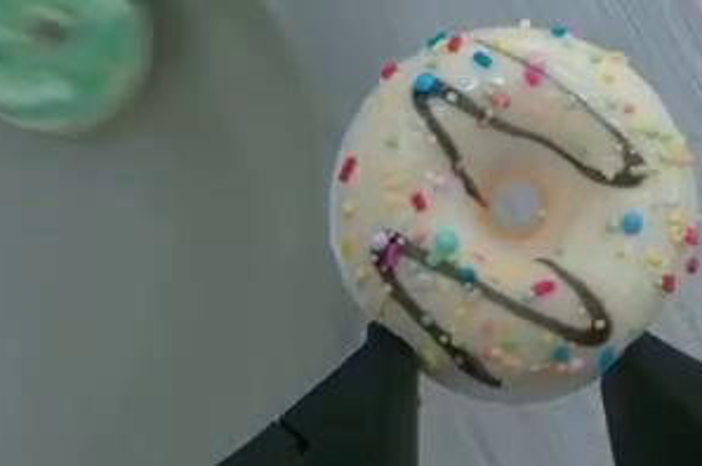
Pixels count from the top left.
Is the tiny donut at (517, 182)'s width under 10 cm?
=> Yes.
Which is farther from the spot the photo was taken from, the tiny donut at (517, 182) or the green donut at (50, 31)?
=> green donut
